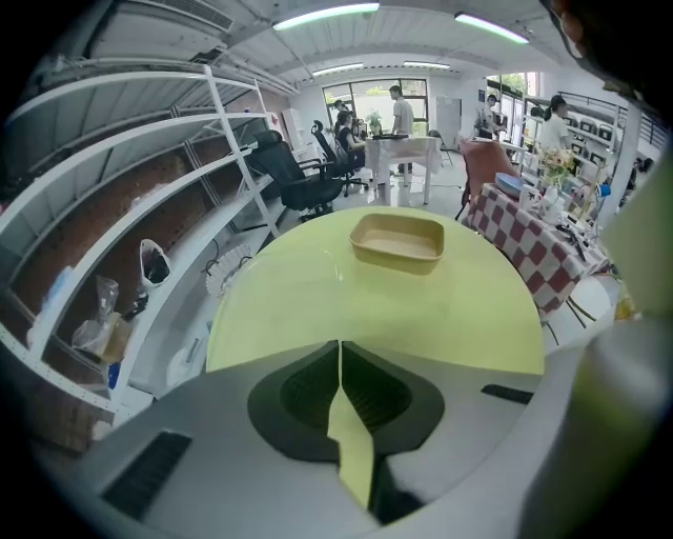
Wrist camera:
What distance separates the beige tray @ 399,241 from the camera in m?
0.33m
how far away is the round yellow-green table @ 306,311 from the camera in this shot
I need it in m.
0.26m
How far apart, point to point, are the beige tray @ 399,241 and the round yellow-green table @ 306,311 in m?
0.23m
Check: the spot at pixel 251,166 nearer than 3.7m to camera? Return a boolean.
True
